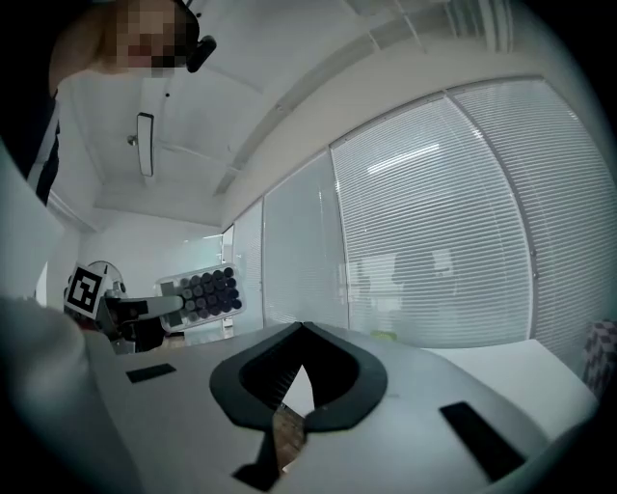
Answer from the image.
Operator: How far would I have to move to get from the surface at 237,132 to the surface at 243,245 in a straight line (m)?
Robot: approximately 1.69 m
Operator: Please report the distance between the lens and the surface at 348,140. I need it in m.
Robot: approximately 0.98 m
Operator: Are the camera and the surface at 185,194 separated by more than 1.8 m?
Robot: yes
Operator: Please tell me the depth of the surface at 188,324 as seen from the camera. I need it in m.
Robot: approximately 0.18 m
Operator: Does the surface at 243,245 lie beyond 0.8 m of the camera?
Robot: yes
